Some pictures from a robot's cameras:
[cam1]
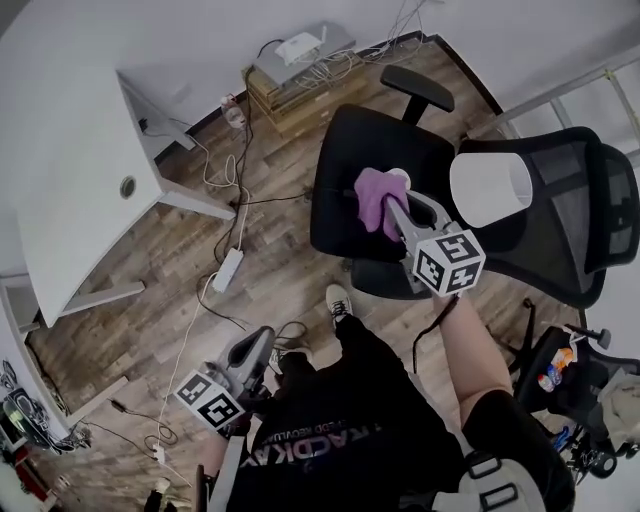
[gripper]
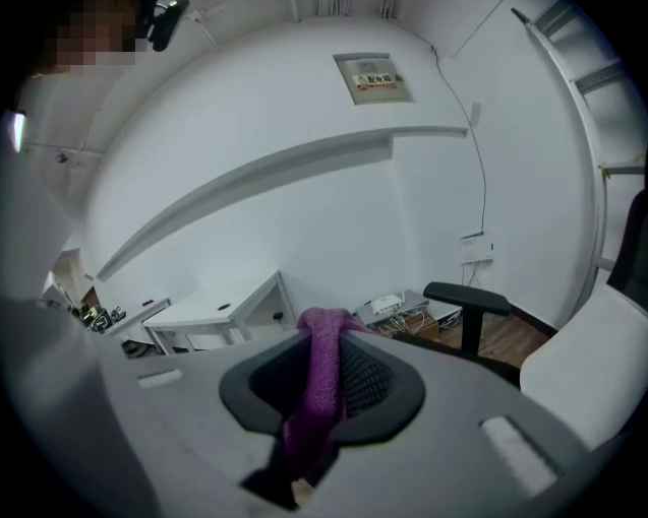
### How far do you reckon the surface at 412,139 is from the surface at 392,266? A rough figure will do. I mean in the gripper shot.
about 0.86 m

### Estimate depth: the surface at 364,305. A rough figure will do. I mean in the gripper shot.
about 1.02 m

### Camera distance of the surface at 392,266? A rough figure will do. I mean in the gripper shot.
about 0.99 m

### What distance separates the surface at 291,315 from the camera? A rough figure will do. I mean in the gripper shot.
about 1.09 m

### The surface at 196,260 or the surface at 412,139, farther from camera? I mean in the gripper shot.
the surface at 196,260

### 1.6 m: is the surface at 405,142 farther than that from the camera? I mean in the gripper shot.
no

